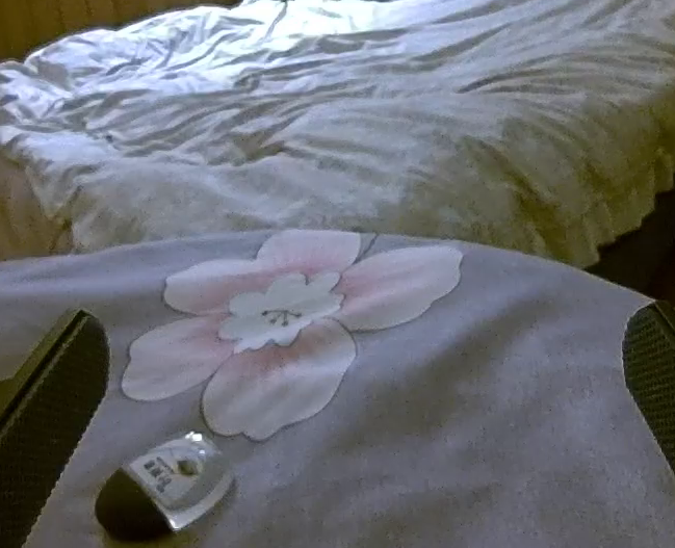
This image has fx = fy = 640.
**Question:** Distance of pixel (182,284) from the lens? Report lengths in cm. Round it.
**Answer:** I'd say 37 centimetres.

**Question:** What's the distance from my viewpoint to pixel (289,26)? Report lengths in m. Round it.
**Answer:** The depth is 1.98 metres.

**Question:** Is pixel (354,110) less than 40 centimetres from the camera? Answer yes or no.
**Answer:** No.

